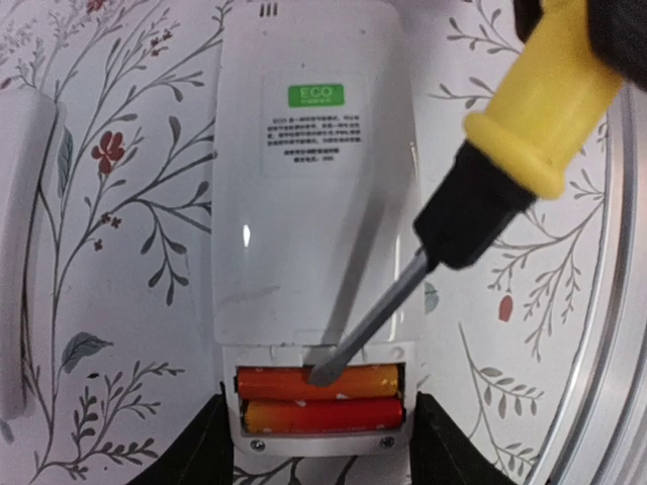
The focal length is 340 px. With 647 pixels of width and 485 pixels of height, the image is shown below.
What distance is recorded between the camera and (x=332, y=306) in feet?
0.271

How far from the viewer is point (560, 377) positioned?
0.096 metres

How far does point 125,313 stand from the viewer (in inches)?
3.89

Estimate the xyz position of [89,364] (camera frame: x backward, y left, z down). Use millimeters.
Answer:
(-97, 81, 44)

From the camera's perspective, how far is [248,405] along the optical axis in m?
0.083

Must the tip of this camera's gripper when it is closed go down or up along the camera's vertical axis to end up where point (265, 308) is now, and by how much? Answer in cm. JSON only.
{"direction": "up", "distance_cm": 3.4}

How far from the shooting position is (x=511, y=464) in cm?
9.3

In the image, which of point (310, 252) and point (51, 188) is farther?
point (51, 188)

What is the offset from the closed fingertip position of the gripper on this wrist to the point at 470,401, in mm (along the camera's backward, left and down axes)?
(-2, -48, 1)

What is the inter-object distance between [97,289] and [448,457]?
4.50 inches

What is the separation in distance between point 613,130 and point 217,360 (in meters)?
0.180

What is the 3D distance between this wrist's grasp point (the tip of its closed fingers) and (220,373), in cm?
3.3

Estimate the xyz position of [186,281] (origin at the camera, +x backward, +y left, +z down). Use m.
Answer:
(-0.100, 0.041, 0.013)

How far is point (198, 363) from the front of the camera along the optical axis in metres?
0.097

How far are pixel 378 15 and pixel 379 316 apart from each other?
3.40 inches

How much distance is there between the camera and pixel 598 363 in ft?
0.318

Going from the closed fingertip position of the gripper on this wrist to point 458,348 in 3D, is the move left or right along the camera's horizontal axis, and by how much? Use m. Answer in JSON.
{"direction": "right", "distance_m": 0.043}

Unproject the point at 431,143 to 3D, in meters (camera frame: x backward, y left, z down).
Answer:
(-0.106, -0.036, -0.031)

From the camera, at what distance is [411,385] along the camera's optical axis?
85 millimetres

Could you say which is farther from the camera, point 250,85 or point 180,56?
point 180,56

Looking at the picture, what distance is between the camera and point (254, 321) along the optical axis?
8.2 centimetres

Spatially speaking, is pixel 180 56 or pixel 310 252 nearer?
pixel 310 252

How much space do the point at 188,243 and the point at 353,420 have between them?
0.232 ft

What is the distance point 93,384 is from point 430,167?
13.7 centimetres

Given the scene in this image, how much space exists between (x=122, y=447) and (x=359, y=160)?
12.4 cm
